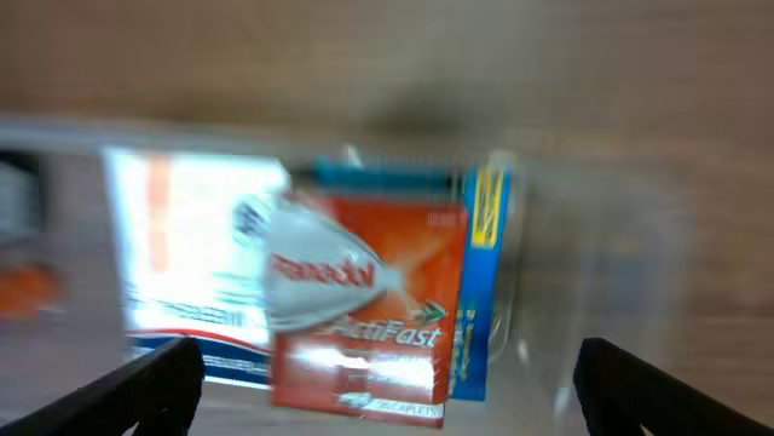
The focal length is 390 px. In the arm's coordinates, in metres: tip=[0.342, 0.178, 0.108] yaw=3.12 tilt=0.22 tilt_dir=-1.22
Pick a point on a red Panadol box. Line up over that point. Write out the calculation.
Red Panadol box: pixel (362, 308)
Where the gripper would land: (394, 287)
Offset right in the image: about -0.011 m
Offset up in the image: about -0.009 m
Image right, in the arm's axes = (cos(yaw), sin(yaw)) = (cos(3.12), sin(3.12)) = (-1.000, 0.022)
Image up, in the arm's axes = (-sin(yaw), cos(yaw)) = (-0.022, -1.000)
Move = offset right * image right + offset up * image up = -0.011 * (-1.000, 0.022) + (-0.009) * (-0.022, -1.000) = (0.011, 0.009) m
Target = tip + move = (0.342, 0.178) + (0.011, 0.009) = (0.353, 0.187) m
Distance to move = sqrt(0.011^2 + 0.009^2) = 0.014 m
Lined up before the move (within 0.02 m)? 0.014 < 0.02, so yes
